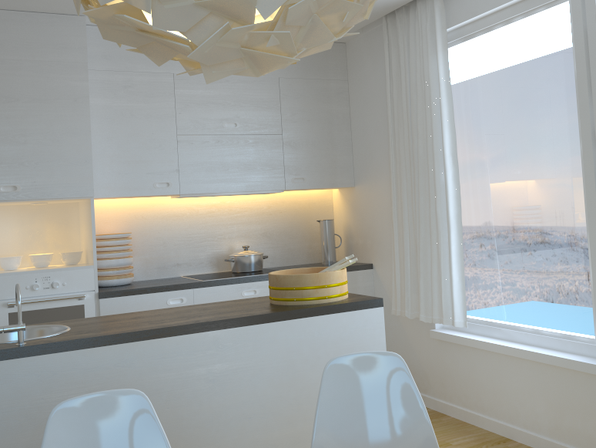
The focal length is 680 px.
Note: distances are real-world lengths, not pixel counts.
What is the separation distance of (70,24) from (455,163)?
2568 millimetres

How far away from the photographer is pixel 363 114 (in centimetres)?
519

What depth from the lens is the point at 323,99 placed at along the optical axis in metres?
5.27

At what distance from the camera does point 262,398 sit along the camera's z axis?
2.89 meters

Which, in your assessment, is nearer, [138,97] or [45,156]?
[45,156]

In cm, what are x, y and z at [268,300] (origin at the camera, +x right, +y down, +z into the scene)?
(-14, 37, 336)

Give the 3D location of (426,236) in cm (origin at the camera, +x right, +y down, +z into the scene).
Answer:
(83, 8, 436)

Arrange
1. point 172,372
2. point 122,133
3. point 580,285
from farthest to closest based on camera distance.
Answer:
point 122,133, point 580,285, point 172,372

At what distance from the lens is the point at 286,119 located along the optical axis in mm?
5141

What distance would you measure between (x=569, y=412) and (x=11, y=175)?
342cm

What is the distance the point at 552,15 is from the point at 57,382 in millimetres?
2952

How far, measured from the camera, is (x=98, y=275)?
474 centimetres

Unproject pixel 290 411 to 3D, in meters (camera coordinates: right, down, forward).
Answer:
(-0.03, 0.79, 2.94)

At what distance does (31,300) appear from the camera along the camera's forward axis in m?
4.20

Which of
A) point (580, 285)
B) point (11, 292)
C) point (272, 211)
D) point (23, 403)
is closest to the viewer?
point (23, 403)

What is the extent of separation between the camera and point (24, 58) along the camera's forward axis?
13.8 feet

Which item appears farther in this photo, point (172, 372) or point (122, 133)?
point (122, 133)

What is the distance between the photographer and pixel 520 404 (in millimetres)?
3831

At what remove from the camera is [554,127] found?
3563 millimetres

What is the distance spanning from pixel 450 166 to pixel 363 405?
2.31m

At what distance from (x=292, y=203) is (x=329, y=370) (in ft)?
11.3

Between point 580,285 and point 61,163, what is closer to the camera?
point 580,285

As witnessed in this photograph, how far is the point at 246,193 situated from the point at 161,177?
632 millimetres
